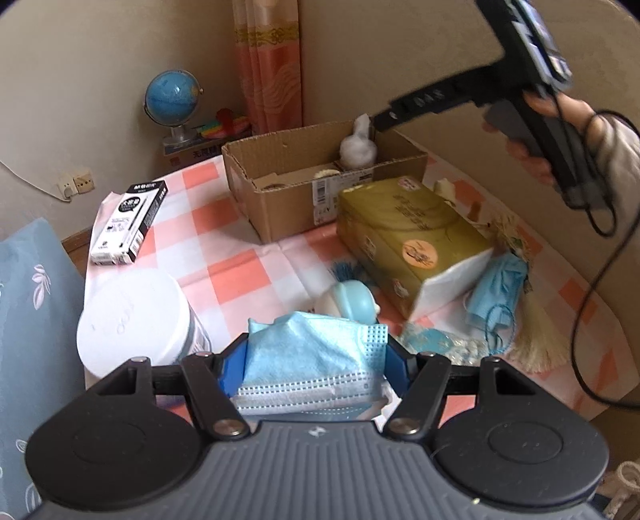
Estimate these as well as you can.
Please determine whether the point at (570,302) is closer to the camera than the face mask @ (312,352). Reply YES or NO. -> NO
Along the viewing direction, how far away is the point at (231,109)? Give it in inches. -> 43.5
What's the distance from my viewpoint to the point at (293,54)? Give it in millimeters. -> 716
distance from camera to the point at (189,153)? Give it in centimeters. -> 92.9
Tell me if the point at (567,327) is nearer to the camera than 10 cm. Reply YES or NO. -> NO
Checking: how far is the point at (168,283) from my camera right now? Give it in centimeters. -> 20.7
